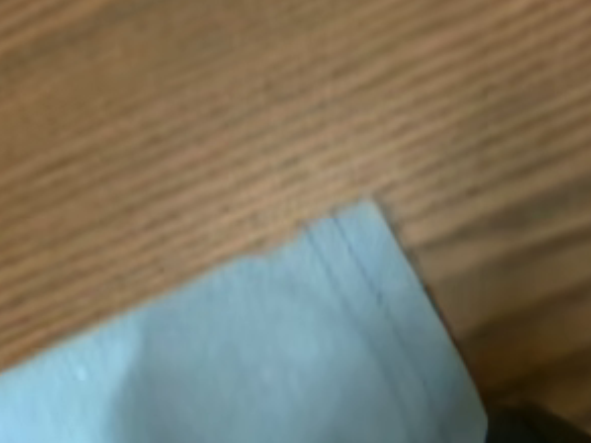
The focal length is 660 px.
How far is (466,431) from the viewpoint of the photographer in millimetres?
135

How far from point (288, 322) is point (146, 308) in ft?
0.11

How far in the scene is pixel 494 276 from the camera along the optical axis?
0.14 meters

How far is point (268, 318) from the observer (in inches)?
5.64

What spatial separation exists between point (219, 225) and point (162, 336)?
2.8 centimetres

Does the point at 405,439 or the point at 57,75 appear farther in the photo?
the point at 57,75

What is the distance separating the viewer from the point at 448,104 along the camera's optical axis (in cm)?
14.4

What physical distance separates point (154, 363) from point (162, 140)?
0.168 feet

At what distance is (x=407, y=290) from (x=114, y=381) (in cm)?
6.8

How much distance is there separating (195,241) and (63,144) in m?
0.04

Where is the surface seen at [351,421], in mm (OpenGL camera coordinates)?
(11, -41, -138)

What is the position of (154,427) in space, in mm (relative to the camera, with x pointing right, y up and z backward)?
(-31, -45, -144)

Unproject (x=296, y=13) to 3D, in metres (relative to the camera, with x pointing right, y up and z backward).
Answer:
(0.000, 0.048, -0.151)

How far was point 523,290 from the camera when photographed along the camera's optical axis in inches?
5.37

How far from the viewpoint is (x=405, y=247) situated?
0.463 feet

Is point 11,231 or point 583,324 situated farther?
point 11,231

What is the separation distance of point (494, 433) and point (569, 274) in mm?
50

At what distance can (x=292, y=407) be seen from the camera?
140 millimetres

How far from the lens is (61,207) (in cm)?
15.4

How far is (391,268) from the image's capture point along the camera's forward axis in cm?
14.1
